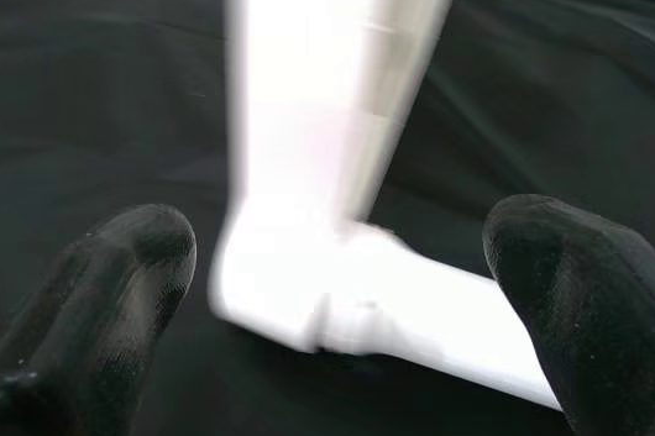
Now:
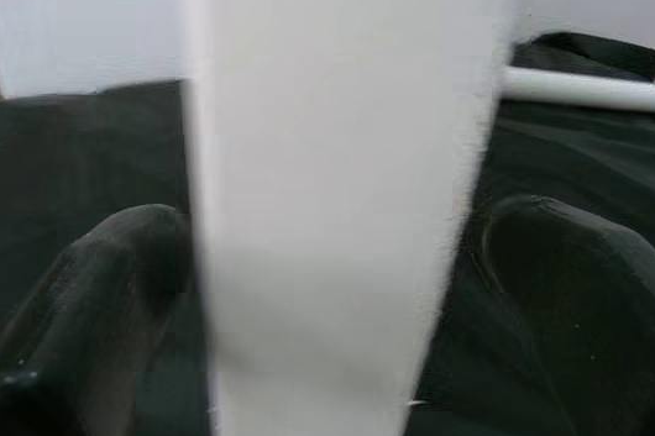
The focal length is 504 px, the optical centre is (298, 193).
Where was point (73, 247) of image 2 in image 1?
on the gripper
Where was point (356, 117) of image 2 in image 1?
out of view
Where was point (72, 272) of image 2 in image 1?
on the gripper
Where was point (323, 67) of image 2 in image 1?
out of view
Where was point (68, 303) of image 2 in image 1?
on the gripper
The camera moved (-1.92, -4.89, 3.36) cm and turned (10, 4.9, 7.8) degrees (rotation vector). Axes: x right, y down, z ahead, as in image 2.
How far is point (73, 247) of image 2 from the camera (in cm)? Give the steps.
In image 1: it moves with the camera, so can't triangulate
Depth by eye: about 7.2 cm
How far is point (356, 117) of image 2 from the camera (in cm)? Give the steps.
In image 1: out of view, so can't triangulate
Depth by eye: about 6.9 cm
